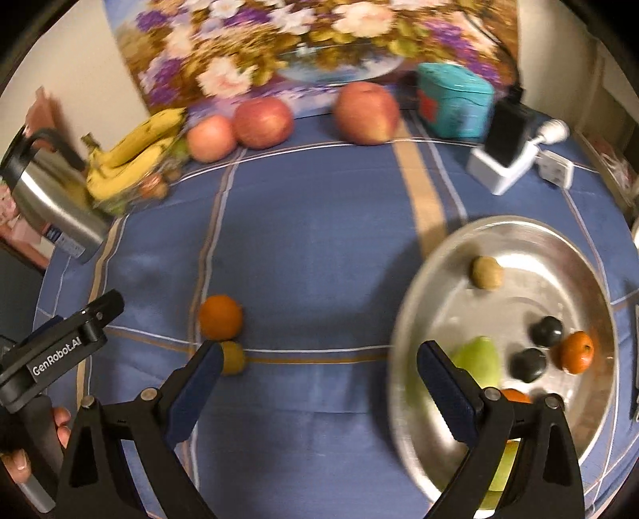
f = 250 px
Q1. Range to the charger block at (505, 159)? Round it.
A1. 17 centimetres

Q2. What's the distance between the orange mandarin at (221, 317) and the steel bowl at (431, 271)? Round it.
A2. 15 centimetres

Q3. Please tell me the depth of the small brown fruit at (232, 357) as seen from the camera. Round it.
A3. 16 centimetres

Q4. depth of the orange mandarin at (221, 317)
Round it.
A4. 17 centimetres

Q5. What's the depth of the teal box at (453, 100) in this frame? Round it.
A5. 19 centimetres

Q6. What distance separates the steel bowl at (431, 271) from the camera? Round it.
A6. 15 centimetres

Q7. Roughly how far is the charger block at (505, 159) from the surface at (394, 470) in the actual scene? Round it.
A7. 28 centimetres

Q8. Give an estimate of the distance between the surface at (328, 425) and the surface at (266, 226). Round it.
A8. 18 centimetres

